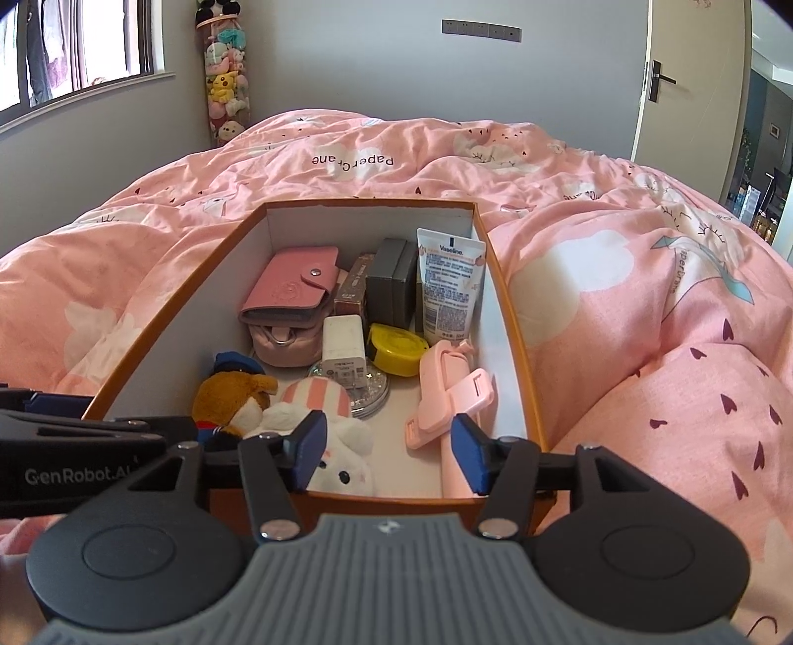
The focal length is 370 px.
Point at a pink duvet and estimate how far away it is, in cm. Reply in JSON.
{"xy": [653, 307], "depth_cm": 20.8}
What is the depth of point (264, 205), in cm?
34.2
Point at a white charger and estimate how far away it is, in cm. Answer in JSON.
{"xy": [342, 332], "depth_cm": 29.2}
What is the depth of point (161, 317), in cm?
20.3
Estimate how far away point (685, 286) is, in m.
0.204
